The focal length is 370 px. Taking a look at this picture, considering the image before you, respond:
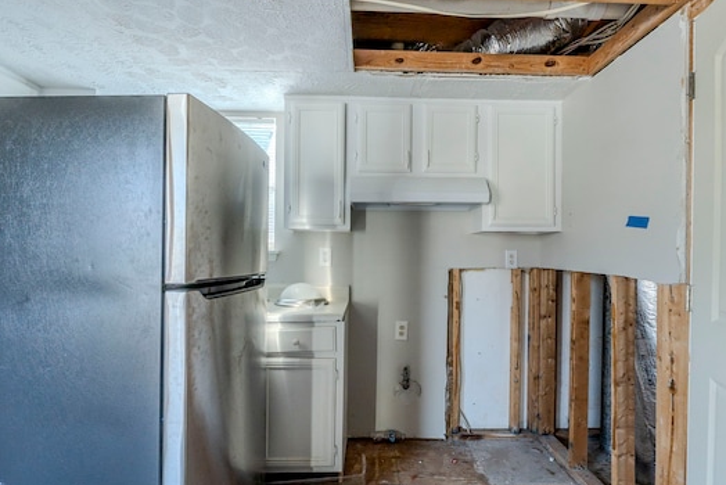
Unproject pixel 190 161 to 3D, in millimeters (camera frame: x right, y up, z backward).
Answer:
(-478, 224, -1060)

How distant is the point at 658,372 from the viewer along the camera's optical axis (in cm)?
132

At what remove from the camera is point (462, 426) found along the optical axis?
236cm

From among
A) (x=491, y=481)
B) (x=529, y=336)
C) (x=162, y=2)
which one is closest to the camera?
(x=162, y=2)

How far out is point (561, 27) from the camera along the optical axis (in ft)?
5.57

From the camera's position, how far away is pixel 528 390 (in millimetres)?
2369

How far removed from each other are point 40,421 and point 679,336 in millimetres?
1993

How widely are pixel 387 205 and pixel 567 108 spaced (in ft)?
3.74

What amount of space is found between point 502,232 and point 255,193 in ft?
4.78

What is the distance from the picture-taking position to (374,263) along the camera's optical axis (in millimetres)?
2397

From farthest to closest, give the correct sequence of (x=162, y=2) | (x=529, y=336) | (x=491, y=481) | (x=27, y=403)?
(x=529, y=336) → (x=491, y=481) → (x=162, y=2) → (x=27, y=403)

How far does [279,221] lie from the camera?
2.38 meters

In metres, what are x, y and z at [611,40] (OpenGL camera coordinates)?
(1.11, 0.89, -1.64)

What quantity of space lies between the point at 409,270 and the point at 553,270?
3.04ft

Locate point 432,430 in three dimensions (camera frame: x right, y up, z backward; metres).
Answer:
(0.46, -1.23, -2.35)

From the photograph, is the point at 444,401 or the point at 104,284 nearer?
the point at 104,284

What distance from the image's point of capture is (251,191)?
1.50 metres

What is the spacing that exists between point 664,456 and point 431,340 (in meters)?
1.30

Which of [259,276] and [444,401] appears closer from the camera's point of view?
[259,276]

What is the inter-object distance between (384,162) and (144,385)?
5.05ft

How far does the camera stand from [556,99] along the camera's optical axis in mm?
2075

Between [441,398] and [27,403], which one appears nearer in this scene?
[27,403]

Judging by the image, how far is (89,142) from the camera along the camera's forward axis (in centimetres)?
105
